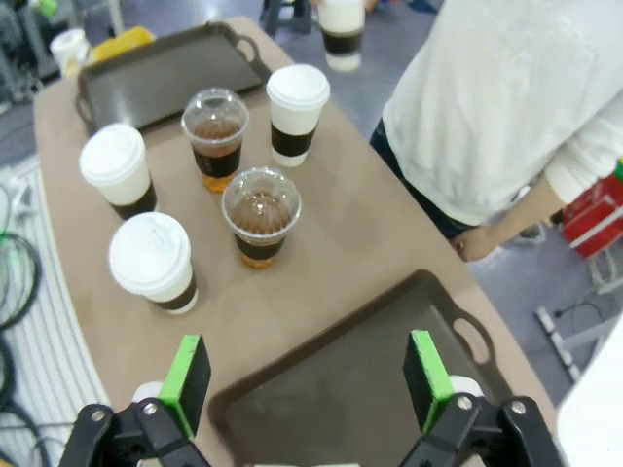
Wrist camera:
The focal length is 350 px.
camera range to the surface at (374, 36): 236.9 centimeters
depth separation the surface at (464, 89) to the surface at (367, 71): 165.6 centimeters
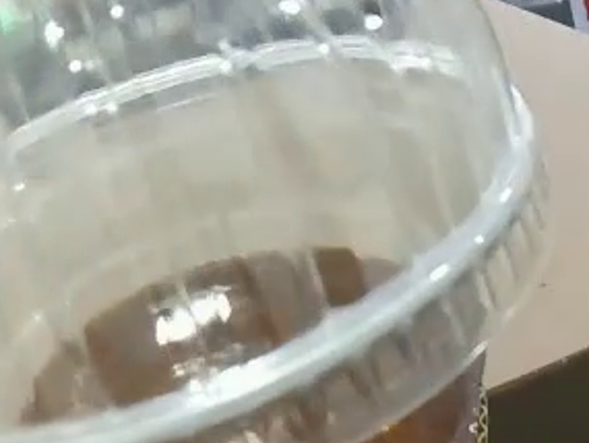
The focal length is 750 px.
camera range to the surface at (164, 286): 7.2 centimeters
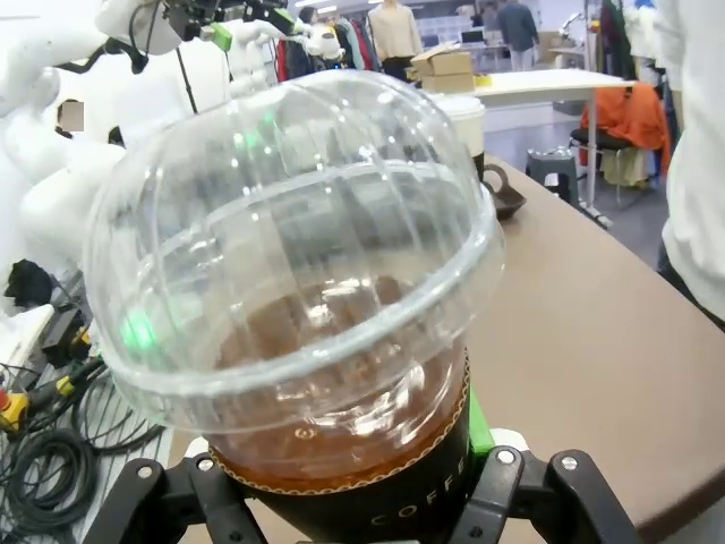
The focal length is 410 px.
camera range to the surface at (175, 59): 208.8 centimeters
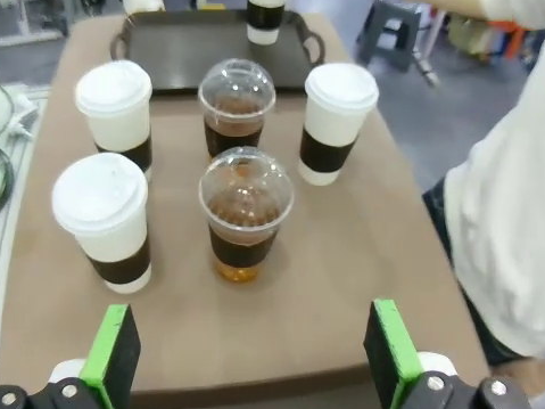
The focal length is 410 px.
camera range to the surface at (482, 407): 8.4 centimeters
